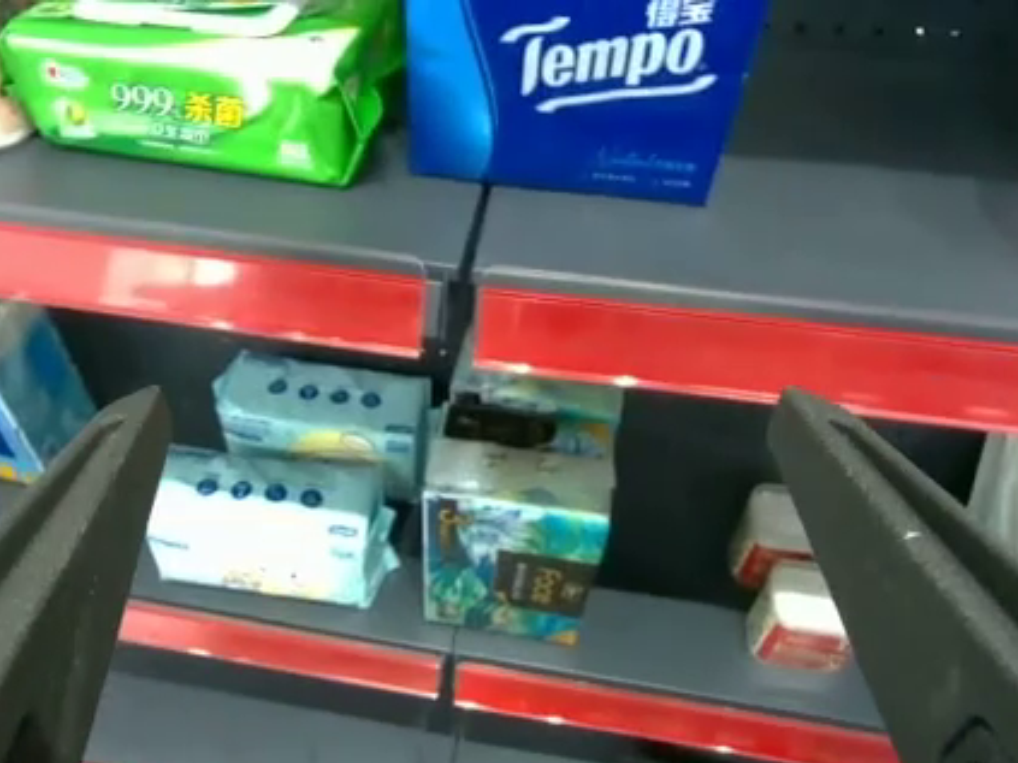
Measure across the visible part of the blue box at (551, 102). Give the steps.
Physical span ≈ 15.5 cm
Edge pixels: (410, 102), (740, 102)
Span in pixels = 740 - 410 = 330 px
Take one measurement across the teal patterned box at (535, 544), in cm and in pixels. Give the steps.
Physical span ≈ 12.8 cm
Edge pixels: (424, 529), (602, 554)
Span in pixels = sqrt((602 - 424)^2 + (554 - 529)^2) = 180 px
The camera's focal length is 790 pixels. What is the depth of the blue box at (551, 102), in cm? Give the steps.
Distance from the camera = focal length * physical span / span in pixels = 790 * 15.5 / 330 = 37.1 cm
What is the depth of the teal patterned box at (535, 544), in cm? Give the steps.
Distance from the camera = focal length * physical span / span in pixels = 790 * 12.8 / 180 = 56.2 cm
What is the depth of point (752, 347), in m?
0.35
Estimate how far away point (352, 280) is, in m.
0.37
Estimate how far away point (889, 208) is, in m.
0.41
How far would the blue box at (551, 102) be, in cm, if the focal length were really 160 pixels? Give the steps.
Distance from the camera = focal length * physical span / span in pixels = 160 * 15.5 / 330 = 7.5 cm
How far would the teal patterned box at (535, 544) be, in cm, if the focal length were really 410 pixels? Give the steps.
Distance from the camera = focal length * physical span / span in pixels = 410 * 12.8 / 180 = 29.2 cm
